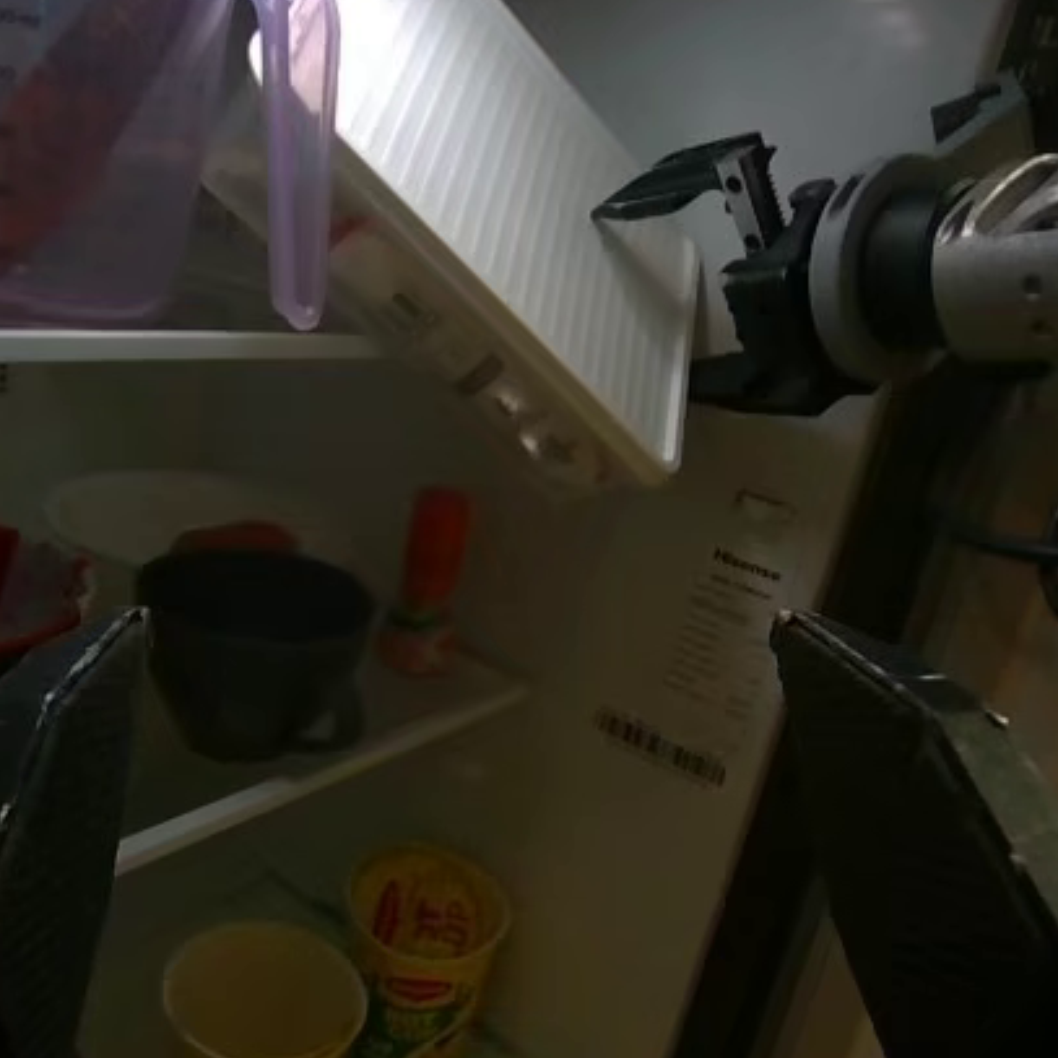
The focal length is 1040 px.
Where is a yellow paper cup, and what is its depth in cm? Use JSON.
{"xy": [263, 999], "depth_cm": 47.6}
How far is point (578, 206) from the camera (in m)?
0.379
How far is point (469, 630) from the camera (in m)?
0.545
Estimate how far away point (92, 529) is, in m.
0.534
